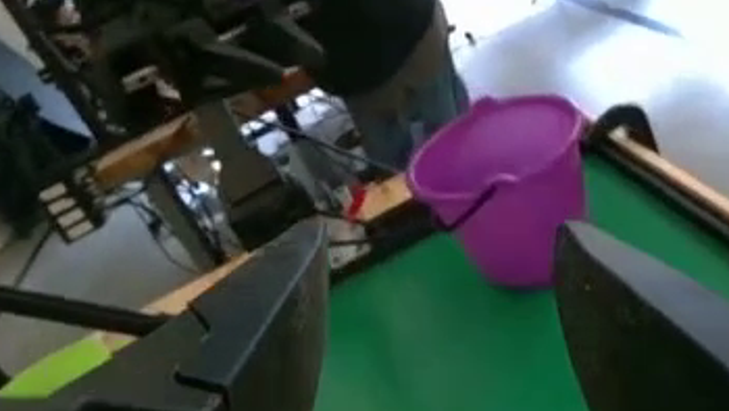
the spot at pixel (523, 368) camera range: 0.557 metres
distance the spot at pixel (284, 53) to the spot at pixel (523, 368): 0.314 metres
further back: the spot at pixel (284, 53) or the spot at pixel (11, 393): the spot at pixel (11, 393)
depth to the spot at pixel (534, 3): 4.157 metres
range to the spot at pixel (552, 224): 0.569 metres
